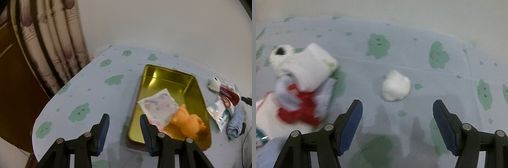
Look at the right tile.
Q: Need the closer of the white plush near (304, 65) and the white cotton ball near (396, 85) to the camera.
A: white plush
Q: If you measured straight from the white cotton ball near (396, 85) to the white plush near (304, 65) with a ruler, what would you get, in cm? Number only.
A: 12.7
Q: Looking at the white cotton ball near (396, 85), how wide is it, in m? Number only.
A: 0.040
